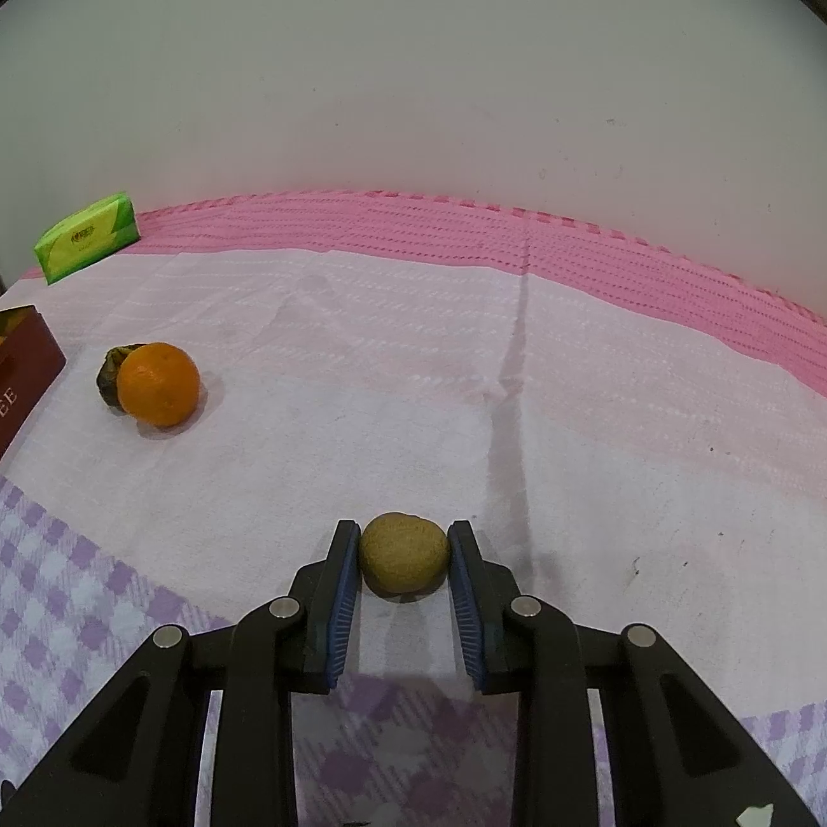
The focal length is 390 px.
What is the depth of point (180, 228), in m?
0.34
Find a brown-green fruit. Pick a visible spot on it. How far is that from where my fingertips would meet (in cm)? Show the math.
Where the fingertips would meet: at (405, 540), depth ≈ 12.9 cm
Brown-green fruit: at (403, 549), depth ≈ 10.6 cm
Ahead = object depth - fingertip depth = 10.6 - 12.9 = -2.3 cm
Right of the fingertips ≈ -0.1 cm
Down from the fingertips ≈ -0.4 cm
Distance = sqrt(ahead^2 + right^2 + down^2) = sqrt((-2.3)^2 + (-0.1)^2 + (-0.4)^2) = 2.3 cm
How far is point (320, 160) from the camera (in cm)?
34.5
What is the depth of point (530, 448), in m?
0.15
